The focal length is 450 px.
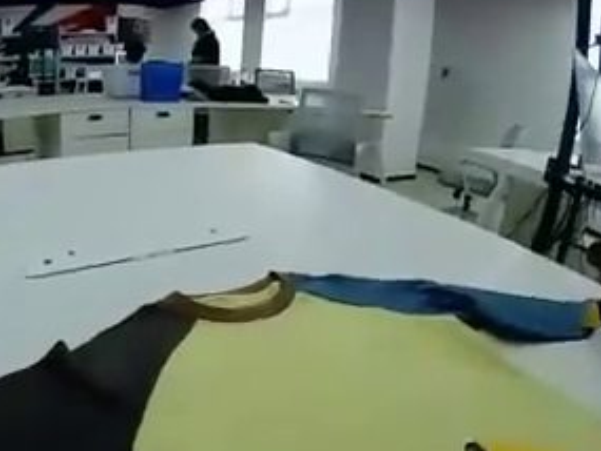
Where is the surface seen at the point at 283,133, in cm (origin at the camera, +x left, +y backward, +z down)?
(10.7, -310.0, -64.5)

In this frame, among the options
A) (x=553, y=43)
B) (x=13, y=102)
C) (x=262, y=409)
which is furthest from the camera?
(x=553, y=43)

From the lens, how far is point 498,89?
4.644m

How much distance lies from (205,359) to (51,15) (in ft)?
23.425

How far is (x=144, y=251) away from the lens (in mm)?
516

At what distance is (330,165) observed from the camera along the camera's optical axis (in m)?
2.945

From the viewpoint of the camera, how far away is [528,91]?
4390 mm

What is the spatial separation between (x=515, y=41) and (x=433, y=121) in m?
1.502

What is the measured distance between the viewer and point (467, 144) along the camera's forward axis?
5.028 meters

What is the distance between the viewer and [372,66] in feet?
14.788

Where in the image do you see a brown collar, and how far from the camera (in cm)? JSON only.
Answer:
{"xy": [226, 300], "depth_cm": 41.7}

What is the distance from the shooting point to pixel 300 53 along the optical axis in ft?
19.117

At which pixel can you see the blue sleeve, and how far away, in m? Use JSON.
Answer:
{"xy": [448, 306], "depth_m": 0.464}

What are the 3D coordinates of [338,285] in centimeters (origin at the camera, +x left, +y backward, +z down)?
(-4.2, -48.3, 6.4)

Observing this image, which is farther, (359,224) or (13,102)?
(13,102)

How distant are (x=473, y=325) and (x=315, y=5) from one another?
19.746 ft

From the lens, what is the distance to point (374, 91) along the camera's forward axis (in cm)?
453.6

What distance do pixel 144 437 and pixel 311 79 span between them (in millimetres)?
5877

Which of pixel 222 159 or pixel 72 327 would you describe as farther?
pixel 222 159

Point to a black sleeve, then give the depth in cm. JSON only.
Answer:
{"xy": [24, 441], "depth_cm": 21.4}
